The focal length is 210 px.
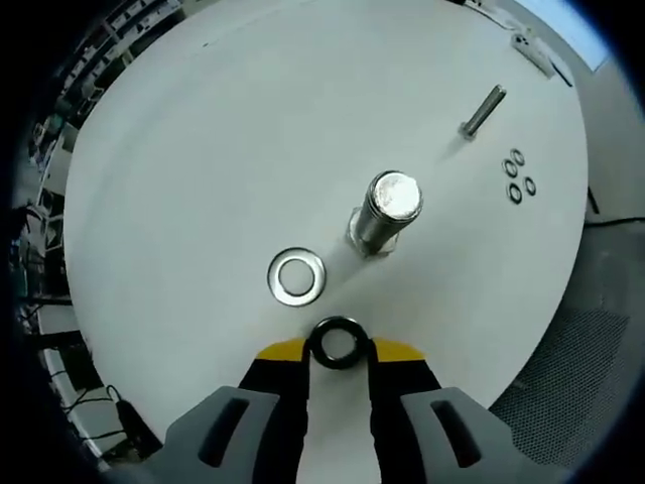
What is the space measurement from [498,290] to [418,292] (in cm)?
7.0

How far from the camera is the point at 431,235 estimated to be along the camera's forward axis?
0.13 m

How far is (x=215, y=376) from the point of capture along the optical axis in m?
0.12

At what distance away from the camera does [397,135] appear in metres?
0.14

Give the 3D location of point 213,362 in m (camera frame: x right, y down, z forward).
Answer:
(-0.093, 0.088, 0.123)

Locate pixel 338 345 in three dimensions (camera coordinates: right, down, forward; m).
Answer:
(0.001, 0.063, 0.125)

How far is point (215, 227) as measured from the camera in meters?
0.14

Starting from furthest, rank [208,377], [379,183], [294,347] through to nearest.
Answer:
[208,377] > [294,347] > [379,183]

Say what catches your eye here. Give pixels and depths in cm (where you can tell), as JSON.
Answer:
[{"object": "round white table", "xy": [202, 151], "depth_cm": 14.5}, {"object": "thin silver bolt", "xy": [483, 111], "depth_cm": 10.8}, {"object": "small black ring-shaped washer", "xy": [338, 343]}, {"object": "flat silver metal washer", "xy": [297, 276], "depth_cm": 13.1}, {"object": "thick silver threaded stud", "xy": [387, 210], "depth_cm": 6.6}]

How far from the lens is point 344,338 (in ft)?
0.41

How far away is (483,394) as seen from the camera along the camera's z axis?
0.12m

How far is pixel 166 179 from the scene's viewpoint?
143 mm

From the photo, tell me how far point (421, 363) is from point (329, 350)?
0.218ft

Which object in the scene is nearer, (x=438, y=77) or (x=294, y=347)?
(x=294, y=347)

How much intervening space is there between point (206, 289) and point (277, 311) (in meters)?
0.06

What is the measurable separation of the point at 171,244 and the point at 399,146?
194 millimetres

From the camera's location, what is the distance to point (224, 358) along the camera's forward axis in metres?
0.12

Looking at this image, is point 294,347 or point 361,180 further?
point 361,180
